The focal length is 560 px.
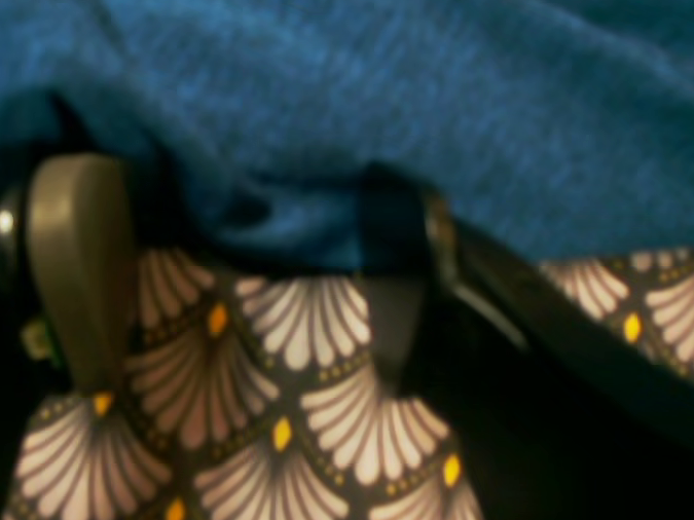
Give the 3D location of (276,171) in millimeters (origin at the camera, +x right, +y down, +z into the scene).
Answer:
(-13, -16, 102)

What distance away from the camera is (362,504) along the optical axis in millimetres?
122

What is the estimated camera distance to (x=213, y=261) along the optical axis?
0.12 metres

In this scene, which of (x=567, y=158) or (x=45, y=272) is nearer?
(x=45, y=272)

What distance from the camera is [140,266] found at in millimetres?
110

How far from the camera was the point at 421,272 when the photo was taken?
0.09m

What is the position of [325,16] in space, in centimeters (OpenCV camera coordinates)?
(-0.4, -4.7, 10.9)

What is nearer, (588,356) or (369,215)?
(588,356)

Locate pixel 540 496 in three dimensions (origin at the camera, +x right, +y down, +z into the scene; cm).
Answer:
(2.3, 2.9, 7.6)

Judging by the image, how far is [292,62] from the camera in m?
0.10

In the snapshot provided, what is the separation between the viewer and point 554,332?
7.5 centimetres

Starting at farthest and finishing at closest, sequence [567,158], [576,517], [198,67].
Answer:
[567,158]
[198,67]
[576,517]

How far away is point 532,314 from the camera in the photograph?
0.08 m

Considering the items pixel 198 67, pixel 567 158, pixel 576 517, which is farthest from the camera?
pixel 567 158

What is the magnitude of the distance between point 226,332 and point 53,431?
0.130 feet

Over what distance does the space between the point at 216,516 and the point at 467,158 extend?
8.6 centimetres

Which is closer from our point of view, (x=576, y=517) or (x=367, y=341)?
(x=576, y=517)

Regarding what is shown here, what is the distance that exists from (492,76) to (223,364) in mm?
78

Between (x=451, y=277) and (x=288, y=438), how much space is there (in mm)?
55

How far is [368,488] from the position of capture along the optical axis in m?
0.12

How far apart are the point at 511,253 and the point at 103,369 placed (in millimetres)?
66

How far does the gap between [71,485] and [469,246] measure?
0.287 feet

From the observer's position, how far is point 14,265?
73 millimetres
